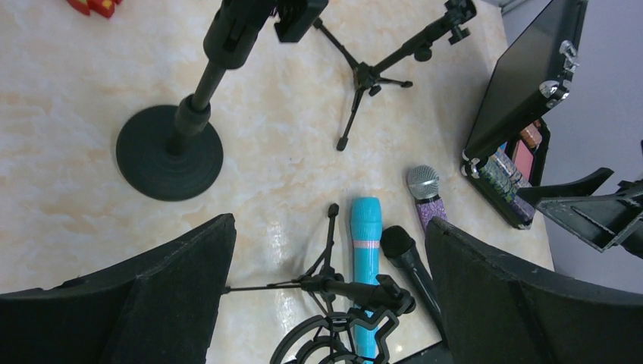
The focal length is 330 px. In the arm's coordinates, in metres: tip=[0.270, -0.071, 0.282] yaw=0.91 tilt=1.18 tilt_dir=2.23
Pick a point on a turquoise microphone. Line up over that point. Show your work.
Turquoise microphone: at (367, 208)
Going straight down, the gripper lands at: (207, 247)
Offset right in the image ≈ 0.201 m
Offset up in the image ≈ 0.055 m
Image right, in the arm's axes = (cos(yaw), sin(yaw)) = (cos(0.91), sin(0.91)) = (0.614, 0.790)
Image up, in the arm's axes = (-sin(yaw), cos(yaw)) = (-0.790, 0.614)
Move = offset right · image right + offset up · image up = 0.201 · (0.614, 0.790) + 0.055 · (-0.790, 0.614) = (0.080, 0.193) m
Goal = tip + move = (0.270, -0.071) + (0.080, 0.193) = (0.350, 0.122) m
Length of the move = √(0.080² + 0.193²) = 0.209 m
Already lined up (within 0.02 m)? 0.209 ≥ 0.02, so no
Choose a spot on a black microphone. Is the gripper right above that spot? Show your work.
Black microphone: at (396, 243)
Going straight down, the gripper lands at: (207, 247)
Offset right in the image ≈ 0.254 m
Offset up in the image ≈ 0.010 m
Image right, in the arm's axes = (cos(yaw), sin(yaw)) = (cos(0.91), sin(0.91)) = (0.614, 0.790)
Image up, in the arm's axes = (-sin(yaw), cos(yaw)) = (-0.790, 0.614)
Move = offset right · image right + offset up · image up = 0.254 · (0.614, 0.790) + 0.010 · (-0.790, 0.614) = (0.148, 0.207) m
Goal = tip + move = (0.270, -0.071) + (0.148, 0.207) = (0.418, 0.136) m
Length of the move = √(0.148² + 0.207²) = 0.254 m
Lined up (within 0.02 m)? 0.254 ≥ 0.02, so no
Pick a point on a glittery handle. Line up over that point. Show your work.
Glittery handle: at (431, 208)
Going straight down, the gripper lands at: (207, 247)
Offset right in the image ≈ 0.335 m
Offset up in the image ≈ 0.067 m
Image right, in the arm's axes = (cos(yaw), sin(yaw)) = (cos(0.91), sin(0.91)) = (0.614, 0.790)
Image up, in the arm's axes = (-sin(yaw), cos(yaw)) = (-0.790, 0.614)
Move = offset right · image right + offset up · image up = 0.335 · (0.614, 0.790) + 0.067 · (-0.790, 0.614) = (0.153, 0.306) m
Goal = tip + move = (0.270, -0.071) + (0.153, 0.306) = (0.423, 0.235) m
Length of the move = √(0.153² + 0.306²) = 0.342 m
Already lined up (within 0.02 m)? 0.342 ≥ 0.02, so no
